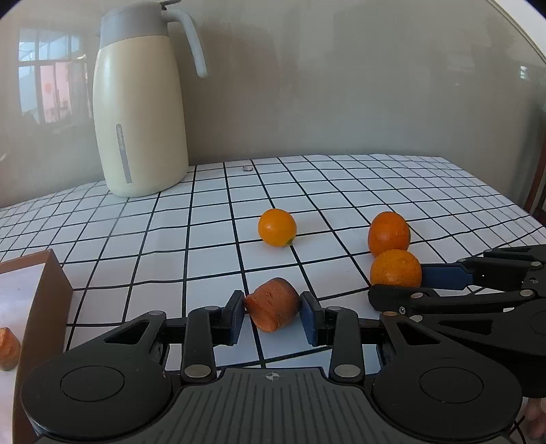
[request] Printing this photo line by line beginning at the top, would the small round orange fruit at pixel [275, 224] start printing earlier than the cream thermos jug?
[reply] No.
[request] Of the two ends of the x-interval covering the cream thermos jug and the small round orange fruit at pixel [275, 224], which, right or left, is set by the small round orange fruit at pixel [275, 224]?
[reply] Right.
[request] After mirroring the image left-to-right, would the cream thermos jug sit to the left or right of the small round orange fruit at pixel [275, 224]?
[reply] Right.
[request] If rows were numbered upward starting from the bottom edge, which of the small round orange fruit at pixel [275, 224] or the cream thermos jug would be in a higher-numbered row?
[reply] The cream thermos jug.
